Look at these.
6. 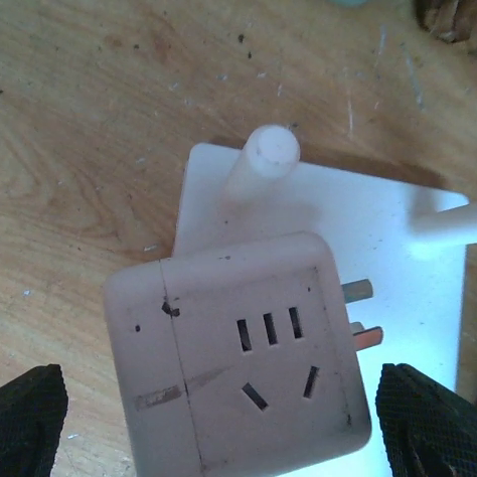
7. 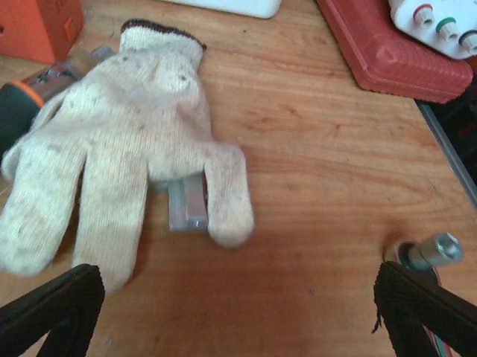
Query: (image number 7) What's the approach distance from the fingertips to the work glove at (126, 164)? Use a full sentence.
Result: The axial distance from the jaws to the work glove at (126, 164) is 5.6 centimeters.
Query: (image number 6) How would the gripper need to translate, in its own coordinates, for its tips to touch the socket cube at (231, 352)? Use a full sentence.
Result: The move that takes the tool tip to the socket cube at (231, 352), in its own frame, is 0.2 centimeters to the right, 1.1 centimeters up and 0.2 centimeters back.
